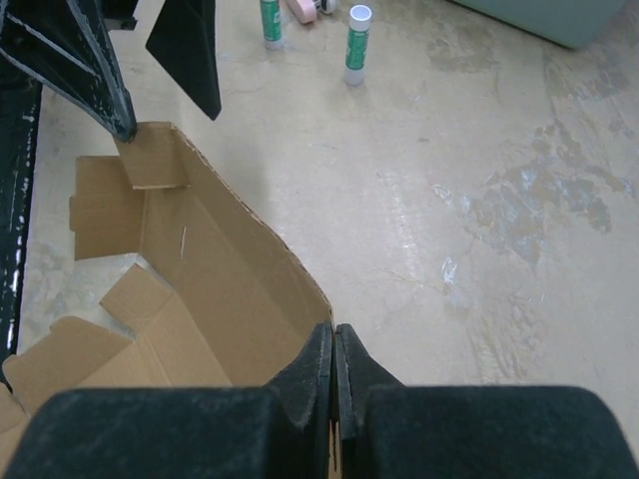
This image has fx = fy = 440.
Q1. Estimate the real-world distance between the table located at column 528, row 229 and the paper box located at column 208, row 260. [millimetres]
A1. Best guess: 288 millimetres.

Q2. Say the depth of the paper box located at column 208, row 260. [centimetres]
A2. The camera is 28.9 centimetres from the paper box located at column 208, row 260.

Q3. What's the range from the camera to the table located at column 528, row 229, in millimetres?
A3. The depth is 393 millimetres.

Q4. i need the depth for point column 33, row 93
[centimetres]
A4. The camera is 44.4 centimetres from point column 33, row 93.

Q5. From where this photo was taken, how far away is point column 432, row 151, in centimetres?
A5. Looks like 42.7 centimetres.

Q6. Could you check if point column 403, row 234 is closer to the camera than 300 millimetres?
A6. no

